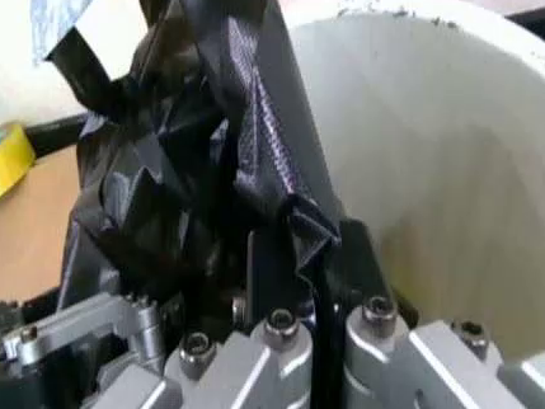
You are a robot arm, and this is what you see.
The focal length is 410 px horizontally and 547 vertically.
1. depth of pixel (329, 26)
approximately 0.229 m
2. I want to know how far pixel (36, 229) is from the camera.
approximately 0.529 m
3. Work out how far pixel (506, 121) is from the camera's viewpoint.
approximately 0.205 m
4. Tell me the distance from the viewpoint to pixel (17, 22).
approximately 0.480 m
5. Roughly how much farther back than pixel (456, 75) is pixel (17, 107)?
approximately 0.372 m
6. Give the 3D distance separating pixel (17, 107) and pixel (456, 75).
approximately 0.601 m
7. Give the depth of pixel (45, 189) relative to the camera.
approximately 0.552 m
